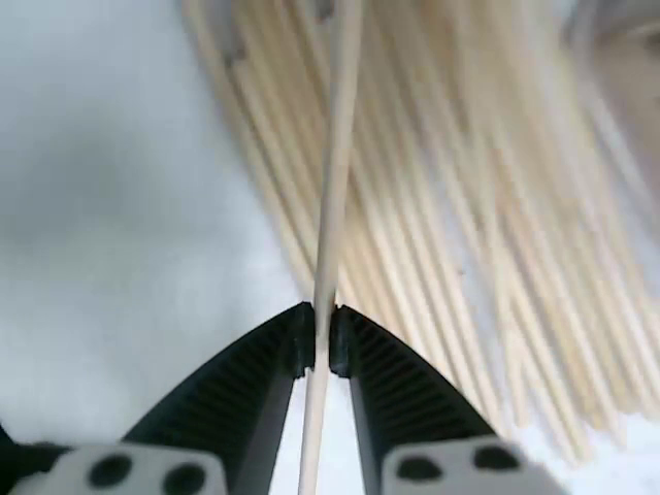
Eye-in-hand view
| point (389, 452) z-depth | 81 millimetres |
| point (349, 198) camera range | 157 millimetres |
| point (286, 463) depth value | 189 millimetres |
| point (624, 195) depth value | 160 millimetres |
| measured distance point (286, 463) to point (624, 195) | 162 millimetres |
| point (389, 452) to point (349, 198) dist | 92 millimetres |
